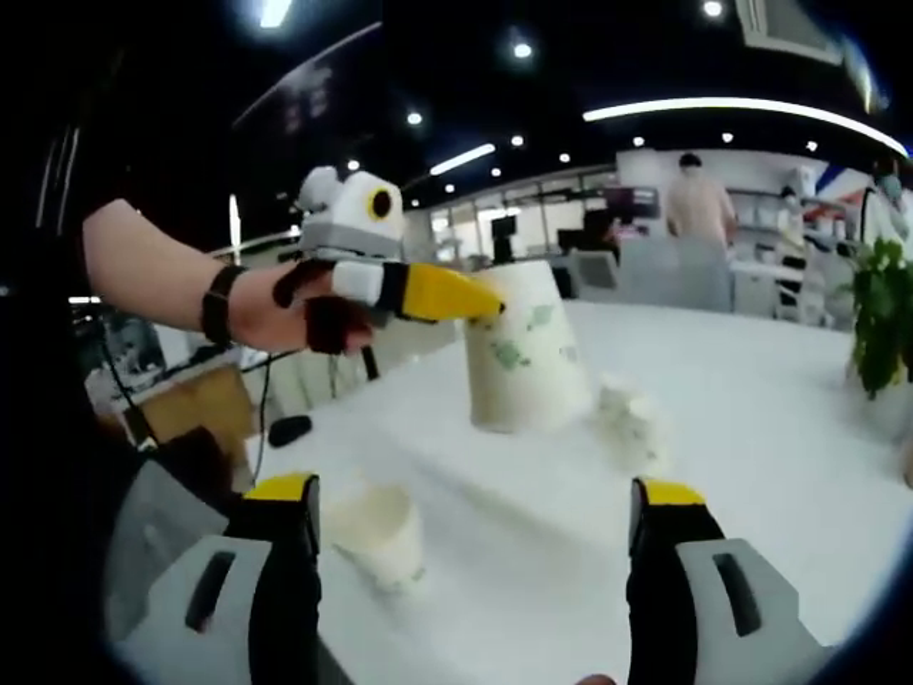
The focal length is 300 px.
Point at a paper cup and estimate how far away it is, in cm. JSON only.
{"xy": [528, 377], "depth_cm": 14.7}
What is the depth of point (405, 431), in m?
0.469
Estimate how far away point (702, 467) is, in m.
0.263
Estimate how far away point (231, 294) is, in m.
0.181
